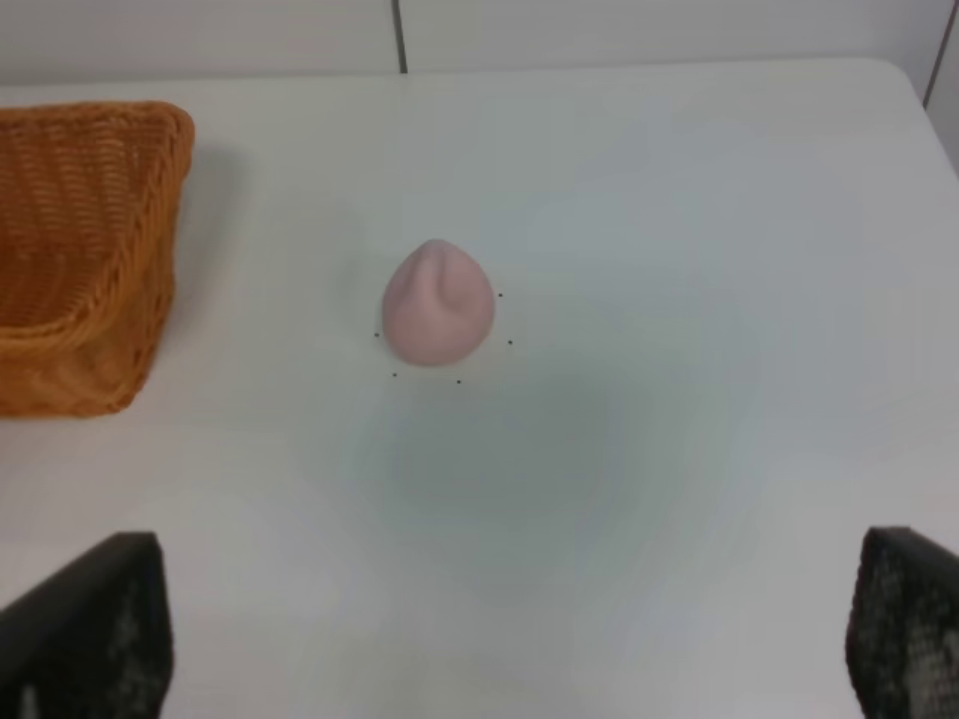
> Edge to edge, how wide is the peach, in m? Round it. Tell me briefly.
Best guess: 0.07 metres.
